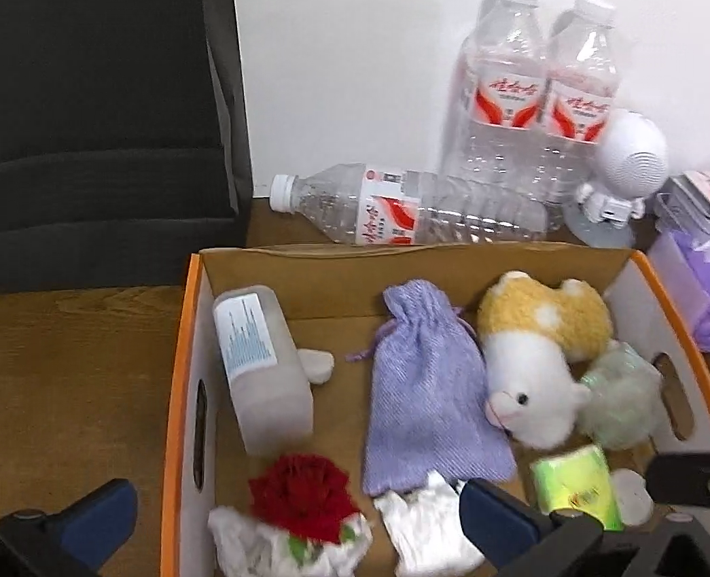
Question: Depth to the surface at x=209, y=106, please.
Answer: 28.6 cm.

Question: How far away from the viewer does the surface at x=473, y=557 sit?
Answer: 23.5 cm.

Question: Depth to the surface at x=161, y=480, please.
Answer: 27.9 cm.

